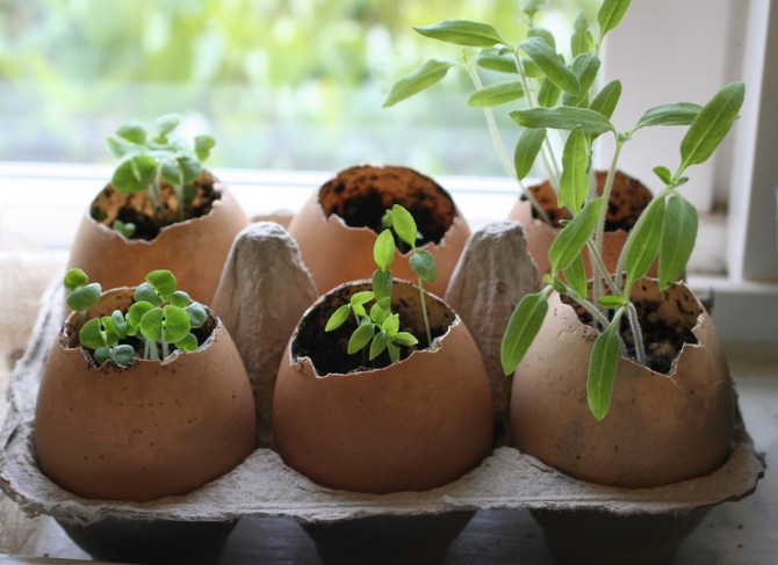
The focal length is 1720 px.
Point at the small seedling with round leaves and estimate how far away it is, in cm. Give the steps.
Pixel: (139, 321)
Endpoints: (67, 303), (203, 323)
Size in the image = √((203 - 67)² + (323 - 303)²) = 137 px
Real size ≈ 2.7 cm
Distance = focal length × real size / size in the image = 1720 × 2.7 / 137 = 33.9 cm
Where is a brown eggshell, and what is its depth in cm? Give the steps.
Pixel: (639, 403)
Endpoints: (511, 400), (732, 405)
Size in the image = √((732 - 511)² + (405 - 400)²) = 221 px
Real size ≈ 4.5 cm
Distance = focal length × real size / size in the image = 1720 × 4.5 / 221 = 35.0 cm
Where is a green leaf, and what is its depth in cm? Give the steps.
Pixel: (604, 368)
Endpoints: (595, 417), (618, 310)
Size in the image = √((618 - 595)² + (417 - 310)²) = 109 px
Real size ≈ 2.1 cm
Distance = focal length × real size / size in the image = 1720 × 2.1 / 109 = 33.1 cm
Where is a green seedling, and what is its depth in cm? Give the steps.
Pixel: (382, 284)
Endpoints: (367, 360), (409, 212)
Size in the image = √((409 - 367)² + (360 - 212)²) = 154 px
Real size ≈ 3.1 cm
Distance = focal length × real size / size in the image = 1720 × 3.1 / 154 = 34.6 cm
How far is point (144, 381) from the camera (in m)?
0.340
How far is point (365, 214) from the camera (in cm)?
41.2
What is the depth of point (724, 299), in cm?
44.7
